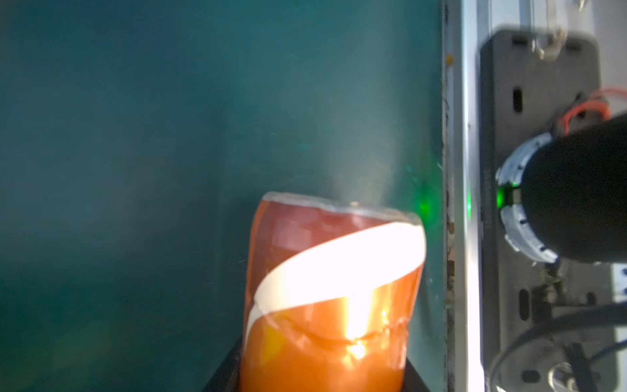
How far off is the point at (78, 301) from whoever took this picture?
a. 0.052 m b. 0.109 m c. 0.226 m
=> b
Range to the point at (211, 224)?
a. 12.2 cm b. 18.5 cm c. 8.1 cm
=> a
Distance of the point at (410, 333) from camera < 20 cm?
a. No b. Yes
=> b
